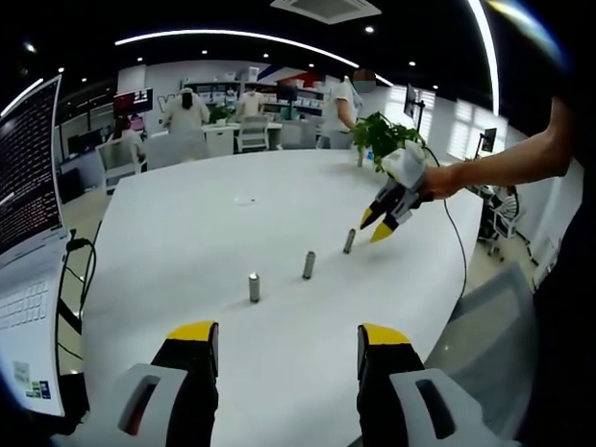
Input: What's the z-distance of the pins @ (309, 265) from the camera?
Output: Approximately 34.3 centimetres.
Input: What's the range from the camera to point (337, 243)?
Output: Estimated at 46.0 centimetres.
Input: whats closer to the camera point (186, 266) or point (238, 191)
Output: It's point (186, 266).
Input: Tell me the distance from the viewpoint to point (409, 303).
Output: The camera is 31.9 centimetres from point (409, 303).
Input: What's the depth of point (373, 121) in this frame?
Output: That's 82.0 centimetres.
